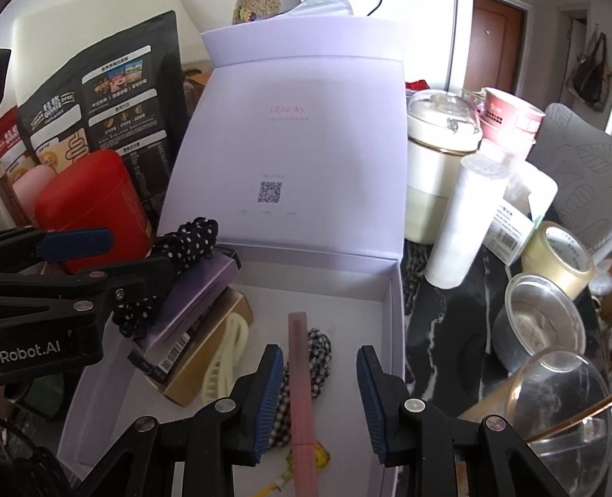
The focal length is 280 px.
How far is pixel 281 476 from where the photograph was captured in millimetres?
139

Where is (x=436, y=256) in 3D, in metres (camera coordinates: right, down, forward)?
(0.124, 0.006, 0.242)

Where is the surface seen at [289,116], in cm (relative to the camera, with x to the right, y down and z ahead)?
(-1.7, -12.6, 24.1)

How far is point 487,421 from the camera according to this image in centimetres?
5.7

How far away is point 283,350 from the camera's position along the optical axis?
212 millimetres

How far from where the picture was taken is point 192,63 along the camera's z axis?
41.8 cm

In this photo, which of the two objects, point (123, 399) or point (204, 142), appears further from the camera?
point (204, 142)

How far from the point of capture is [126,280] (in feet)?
0.328

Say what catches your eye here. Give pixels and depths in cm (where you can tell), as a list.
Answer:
- checked scrunchie [314, 359]: 17.7 cm
- upturned glass [563, 404]
- steel bowl [541, 324]: 19.4 cm
- gold carton [205, 359]: 18.4 cm
- pink comb [302, 404]: 14.5 cm

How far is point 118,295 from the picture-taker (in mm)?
94

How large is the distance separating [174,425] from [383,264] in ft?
0.591

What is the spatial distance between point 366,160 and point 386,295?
0.114 metres

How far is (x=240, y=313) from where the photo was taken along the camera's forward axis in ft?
0.693

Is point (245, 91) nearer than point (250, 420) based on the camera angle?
No

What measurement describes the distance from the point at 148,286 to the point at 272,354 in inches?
2.64

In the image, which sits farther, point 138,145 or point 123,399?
point 138,145

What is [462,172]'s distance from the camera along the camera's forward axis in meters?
0.181

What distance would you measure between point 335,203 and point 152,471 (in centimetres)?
20.5
